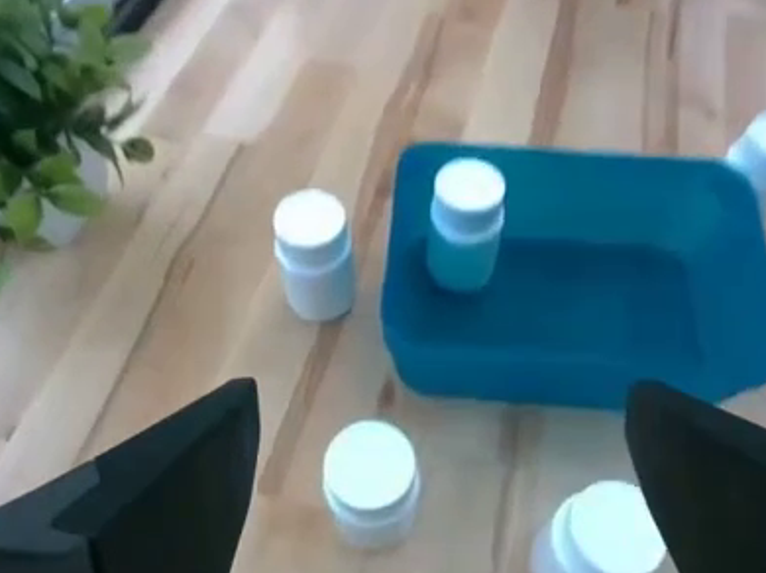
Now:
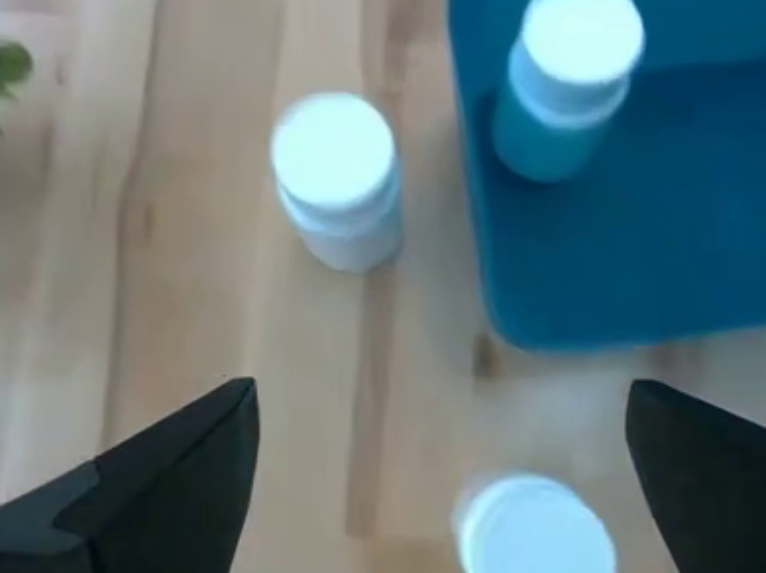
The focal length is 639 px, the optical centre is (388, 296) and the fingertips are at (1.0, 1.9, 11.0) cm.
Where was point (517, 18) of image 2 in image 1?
[434, 175]
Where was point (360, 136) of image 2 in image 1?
[330, 209]
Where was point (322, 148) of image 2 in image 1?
[306, 216]
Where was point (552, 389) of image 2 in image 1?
[431, 431]
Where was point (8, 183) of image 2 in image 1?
[112, 228]
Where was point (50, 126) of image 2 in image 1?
[147, 202]
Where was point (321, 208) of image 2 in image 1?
[295, 247]
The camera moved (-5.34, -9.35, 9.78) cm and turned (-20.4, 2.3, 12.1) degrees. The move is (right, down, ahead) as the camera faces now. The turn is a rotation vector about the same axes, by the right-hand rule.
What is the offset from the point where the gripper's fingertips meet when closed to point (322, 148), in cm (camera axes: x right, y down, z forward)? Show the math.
In image 1: (306, 216)
Lens distortion: small
Without the rotation = (306, 216) rotated by (20.4, -2.3, -12.1) degrees = (226, -11)
Shift in y = -11 − 148 = -159 px
Pixels from centre = -11 − 296 = -307 px
Depth = (focal length × move down − pixels from centre × move ahead) / shift = (639 × (-9.35) − (-307) × 9.78) / (-159) = (-5974.65 − (-3002.46)) / (-159) = -2972.19 / (-159) = 18.7 cm
Right of the camera = (x − centre x) × depth / focal length = (322 − 388) × 18.7 / 639 = -1.9 cm
Down from the camera = (y − centre y) × depth / focal length = (148 − 296) × 18.7 / 639 = -4.3 cm
From the fingertips = (right, down, depth) − fingertips = (-1.9, -4.3, 18.7) − (1.0, 1.9, 11.0) = (-2.9, -6.2, 7.7) cm
Would the fingertips close on that exact spot? no
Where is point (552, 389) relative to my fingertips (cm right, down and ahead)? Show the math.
In image 1: (431, 431)
Lens distortion: small
Without the rotation = (431, 431) rotated by (20.4, -2.3, -12.1) degrees = (408, 193)
Shift in y = 193 − 389 = -196 px
Pixels from centre = 193 − 296 = -103 px
Depth = (focal length × move down − pixels from centre × move ahead) / shift = (639 × (-9.35) − (-103) × 9.78) / (-196) = (-5974.65 − (-1007.34)) / (-196) = -4967.31 / (-196) = 25.3 cm
Right of the camera = (x − centre x) × depth / focal length = (552 − 388) × 25.3 / 639 = 6.5 cm
Down from the camera = (y − centre y) × depth / focal length = (389 − 296) × 25.3 / 639 = 3.7 cm
From the fingertips = (right, down, depth) − fingertips = (6.5, 3.7, 25.3) − (1.0, 1.9, 11.0) = (5.5, 1.8, 14.3) cm
Would the fingertips close on that exact spot? no
